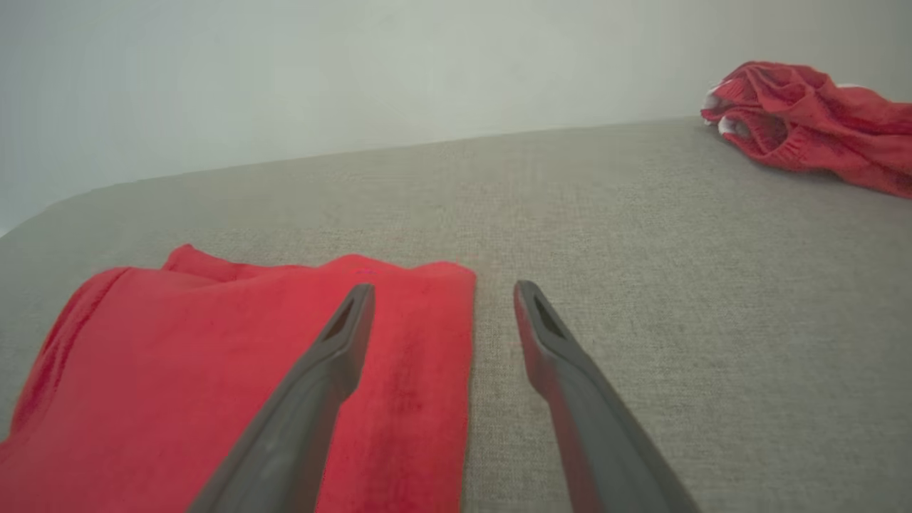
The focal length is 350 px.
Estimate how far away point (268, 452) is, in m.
0.059
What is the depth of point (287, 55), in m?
0.492
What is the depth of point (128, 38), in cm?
48.9
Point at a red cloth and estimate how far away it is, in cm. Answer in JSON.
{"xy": [809, 125], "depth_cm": 22.0}
